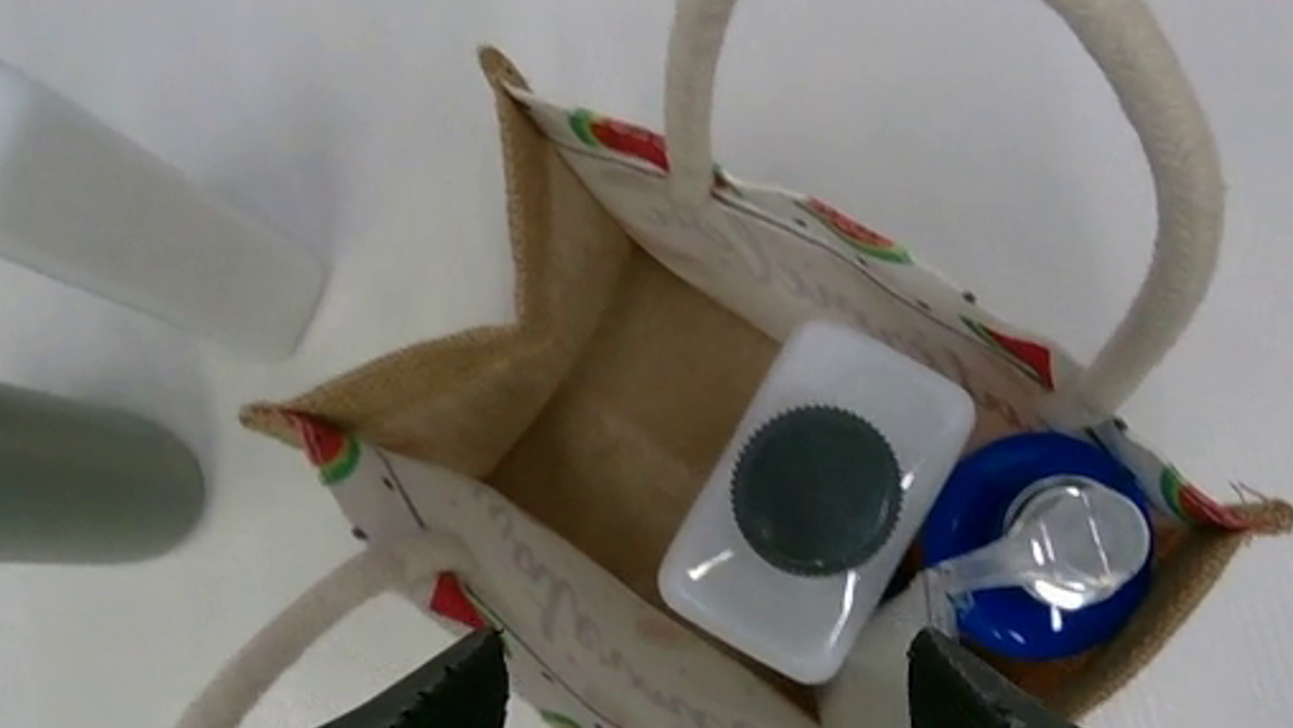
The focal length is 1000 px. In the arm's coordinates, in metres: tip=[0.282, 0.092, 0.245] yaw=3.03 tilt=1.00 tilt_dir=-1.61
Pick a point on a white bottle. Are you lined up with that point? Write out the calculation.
White bottle: at (24, 179)
Where the gripper would land, going straight down: (737, 638)
Error right in the image: about -0.185 m
Error up in the image: about 0.115 m
Image right, in the arm's axes = (cos(yaw), sin(yaw)) = (cos(3.03), sin(3.03)) = (-0.994, 0.111)
Image up, in the arm's axes = (-sin(yaw), cos(yaw)) = (-0.111, -0.994)
Move = error right * image right + error up * image up = -0.185 * (-0.994, 0.111) + 0.115 * (-0.111, -0.994) = (0.171, -0.135) m
Goal = tip + move = (0.282, 0.092) + (0.171, -0.135) = (0.453, -0.043) m
Distance to move = sqrt(0.171^2 + (-0.135)^2) = 0.218 m
Lined up (within 0.02 m)? 0.218 >= 0.02, so no
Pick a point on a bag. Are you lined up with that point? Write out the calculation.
Bag: at (477, 525)
Where the gripper would land, going straight down: (737, 638)
Error right in the image: about -0.081 m
Error up in the image: about 0.031 m
Image right, in the arm's axes = (cos(yaw), sin(yaw)) = (cos(3.03), sin(3.03)) = (-0.994, 0.111)
Image up, in the arm's axes = (-sin(yaw), cos(yaw)) = (-0.111, -0.994)
Move = error right * image right + error up * image up = -0.081 * (-0.994, 0.111) + 0.031 * (-0.111, -0.994) = (0.077, -0.040) m
Goal = tip + move = (0.282, 0.092) + (0.077, -0.040) = (0.359, 0.052) m
Distance to move = sqrt(0.077^2 + (-0.040)^2) = 0.087 m
Lined up (within 0.02 m)? 0.087 >= 0.02, so no
